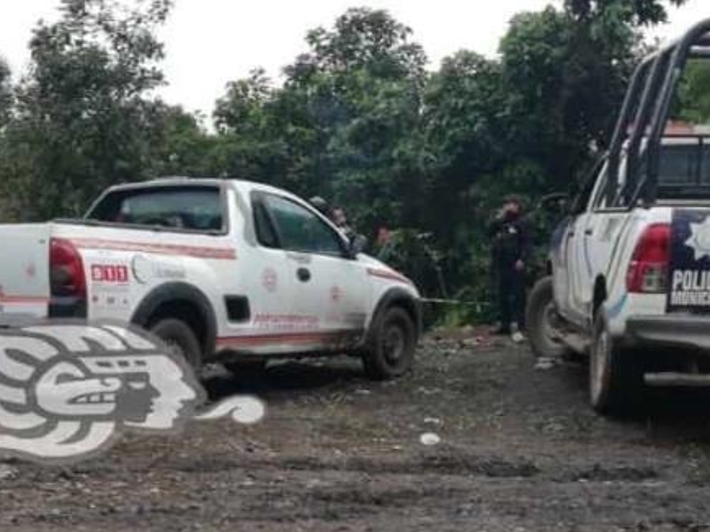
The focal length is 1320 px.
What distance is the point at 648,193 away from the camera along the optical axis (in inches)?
314

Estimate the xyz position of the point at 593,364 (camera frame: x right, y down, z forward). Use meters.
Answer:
(1.55, 0.65, 8.76)

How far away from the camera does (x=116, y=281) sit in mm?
8650

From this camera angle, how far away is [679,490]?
6635mm

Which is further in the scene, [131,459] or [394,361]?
[394,361]

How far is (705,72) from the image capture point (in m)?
18.1

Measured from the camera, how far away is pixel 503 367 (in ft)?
39.1

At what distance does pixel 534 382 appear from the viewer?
10752 millimetres

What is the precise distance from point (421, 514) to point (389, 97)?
49.2 feet

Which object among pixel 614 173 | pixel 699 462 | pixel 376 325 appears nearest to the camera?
pixel 699 462

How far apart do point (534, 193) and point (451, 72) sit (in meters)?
2.20

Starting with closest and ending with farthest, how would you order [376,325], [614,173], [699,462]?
[699,462] → [614,173] → [376,325]

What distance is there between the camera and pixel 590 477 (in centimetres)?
691

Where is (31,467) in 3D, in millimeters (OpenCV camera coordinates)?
(-1708, 1065, 6880)

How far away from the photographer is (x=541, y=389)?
34.0 ft

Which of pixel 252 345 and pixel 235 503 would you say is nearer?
pixel 235 503

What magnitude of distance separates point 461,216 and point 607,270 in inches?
441

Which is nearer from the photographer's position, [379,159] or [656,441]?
[656,441]

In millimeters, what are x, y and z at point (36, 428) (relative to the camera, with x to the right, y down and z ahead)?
(-1946, 993, 7971)

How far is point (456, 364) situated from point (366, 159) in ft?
27.5

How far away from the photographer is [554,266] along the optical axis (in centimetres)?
1165

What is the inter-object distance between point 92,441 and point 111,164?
1058 centimetres

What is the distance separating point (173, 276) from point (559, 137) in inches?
387
